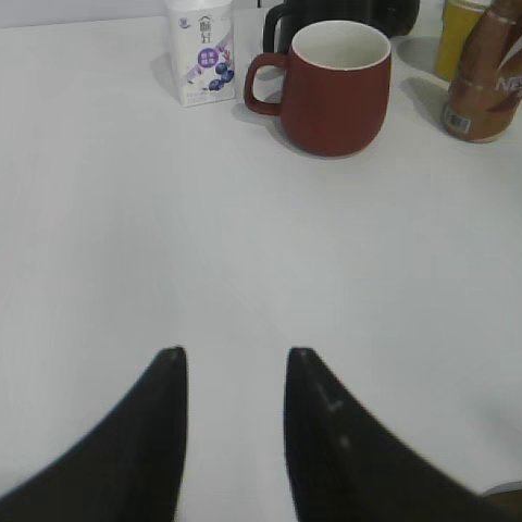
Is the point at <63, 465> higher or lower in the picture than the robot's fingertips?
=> lower
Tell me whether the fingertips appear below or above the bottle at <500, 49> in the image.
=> below
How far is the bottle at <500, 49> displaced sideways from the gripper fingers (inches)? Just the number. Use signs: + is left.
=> -8.1
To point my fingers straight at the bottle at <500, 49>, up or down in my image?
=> up
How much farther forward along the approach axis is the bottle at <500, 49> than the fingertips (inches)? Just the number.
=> 13.2
